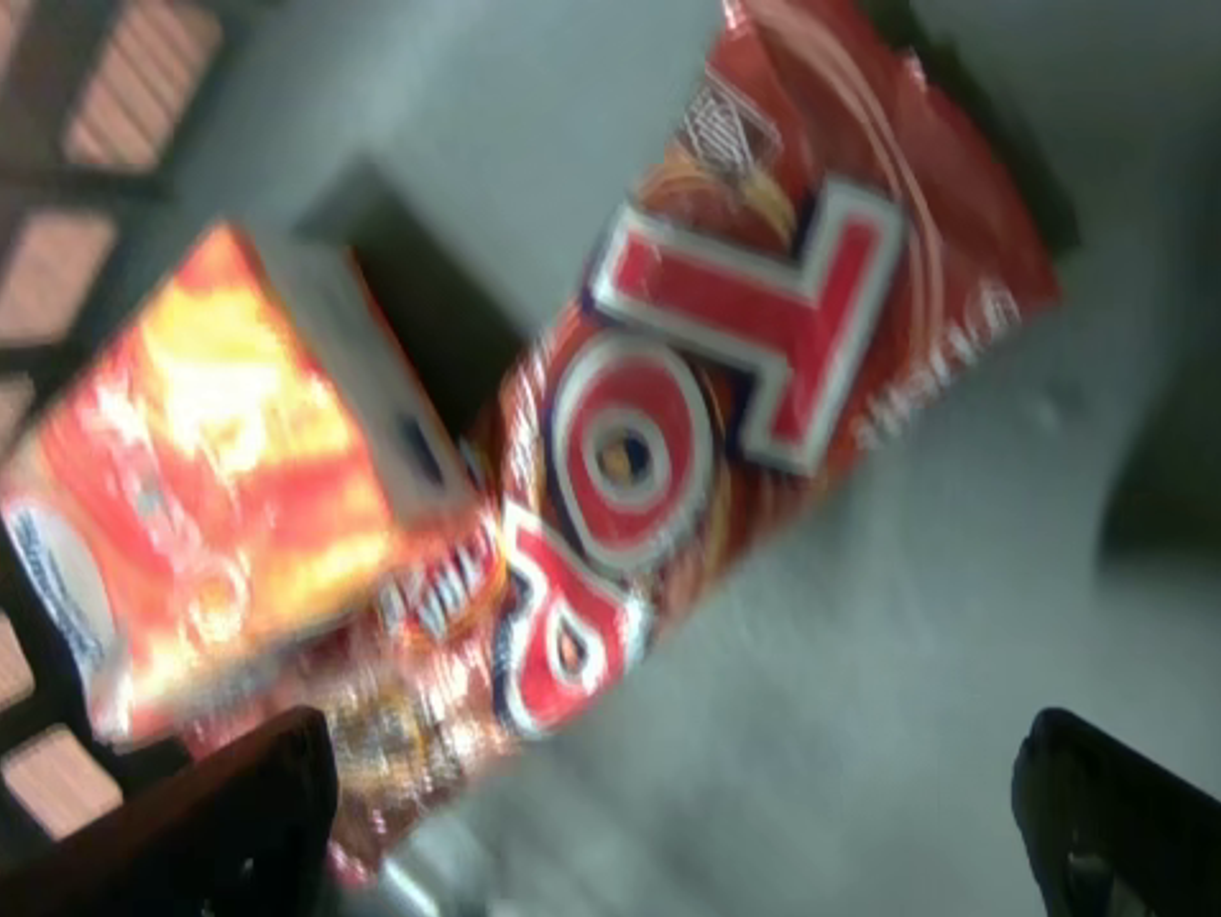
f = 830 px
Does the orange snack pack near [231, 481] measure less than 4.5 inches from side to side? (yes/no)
yes
